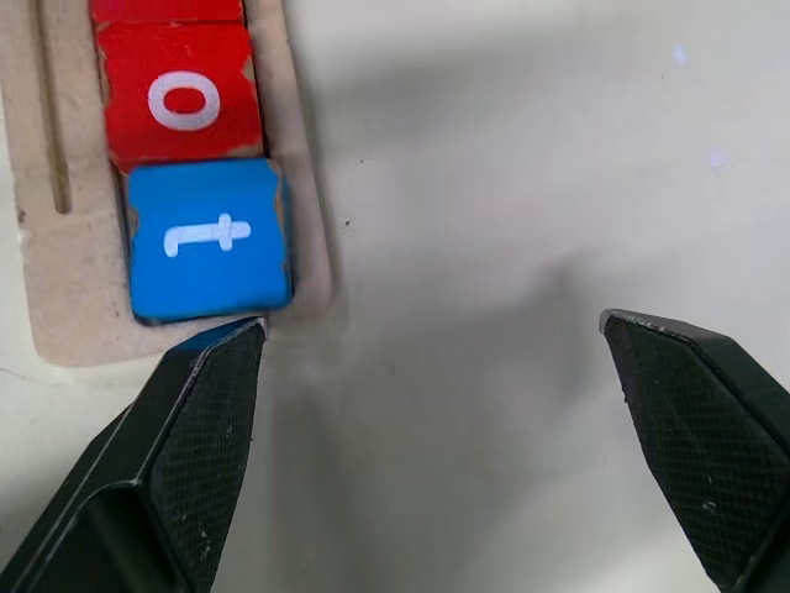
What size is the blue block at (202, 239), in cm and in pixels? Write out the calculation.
Real size: about 3.1 cm
Opposite edges: (131, 245), (285, 234)
Apparent size = sqrt((285 - 131)^2 + (245 - 234)^2) = 154 px
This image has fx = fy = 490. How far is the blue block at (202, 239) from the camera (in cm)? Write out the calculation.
Depth = focal length * real size / apparent size = 490 * 3.1 / 154 = 9.9 cm
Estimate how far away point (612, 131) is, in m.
0.164
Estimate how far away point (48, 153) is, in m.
0.105
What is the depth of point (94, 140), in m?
0.107
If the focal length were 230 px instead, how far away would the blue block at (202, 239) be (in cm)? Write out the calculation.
Depth = focal length * real size / apparent size = 230 * 3.1 / 154 = 4.6 cm
